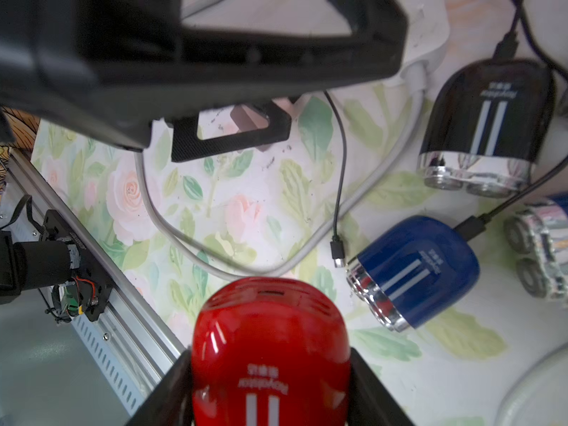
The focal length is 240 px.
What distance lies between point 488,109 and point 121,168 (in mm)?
379

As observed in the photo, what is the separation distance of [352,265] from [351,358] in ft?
0.30

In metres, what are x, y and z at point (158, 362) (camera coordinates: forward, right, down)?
(0.273, -0.153, 0.169)

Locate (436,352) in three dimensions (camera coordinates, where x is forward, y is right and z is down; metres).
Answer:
(0.173, 0.107, 0.092)

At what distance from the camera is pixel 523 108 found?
13.9 cm

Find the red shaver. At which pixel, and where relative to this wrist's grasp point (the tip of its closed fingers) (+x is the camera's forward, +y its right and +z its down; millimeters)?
(271, 343), offset (-23, 2, -18)

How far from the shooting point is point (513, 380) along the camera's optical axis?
157mm

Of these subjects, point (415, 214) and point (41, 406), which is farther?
point (41, 406)

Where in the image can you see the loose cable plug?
(338, 254)

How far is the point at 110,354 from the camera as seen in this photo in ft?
1.02

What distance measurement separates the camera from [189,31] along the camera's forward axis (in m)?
0.05

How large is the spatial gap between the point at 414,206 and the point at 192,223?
215 mm

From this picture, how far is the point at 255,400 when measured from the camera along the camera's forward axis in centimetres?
6.8

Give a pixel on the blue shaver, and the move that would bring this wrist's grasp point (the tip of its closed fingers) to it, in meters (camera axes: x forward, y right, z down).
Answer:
(417, 269), offset (0.060, 0.088, -0.022)

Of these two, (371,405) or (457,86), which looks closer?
(371,405)

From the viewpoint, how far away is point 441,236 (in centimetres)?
15.2

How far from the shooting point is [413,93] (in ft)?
0.59

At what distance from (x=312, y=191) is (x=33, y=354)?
0.58 meters

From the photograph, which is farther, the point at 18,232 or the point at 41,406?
the point at 18,232

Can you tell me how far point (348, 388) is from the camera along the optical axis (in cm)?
8.0
